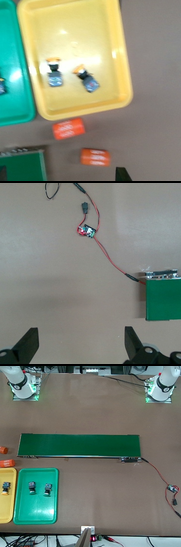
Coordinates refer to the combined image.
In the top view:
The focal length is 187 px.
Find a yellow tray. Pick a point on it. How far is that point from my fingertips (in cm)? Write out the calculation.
Where the fingertips would meet: pixel (62, 171), depth ~ 16.4 cm
Yellow tray: pixel (78, 27), depth ~ 52.0 cm
Forward = object depth - fingertip depth = 52.0 - 16.4 = 35.6 cm
Right of the fingertips ~ 2.2 cm
Down from the fingertips ~ -27.5 cm
Straight-line distance = sqrt(forward**2 + right**2 + down**2) = sqrt(35.6**2 + 2.2**2 + (-27.5)**2) = 45.0 cm
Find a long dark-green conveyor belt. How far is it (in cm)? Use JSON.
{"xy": [23, 180], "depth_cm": 49.4}
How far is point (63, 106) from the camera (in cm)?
54.6
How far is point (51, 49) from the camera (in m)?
0.524
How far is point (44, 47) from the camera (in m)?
0.523
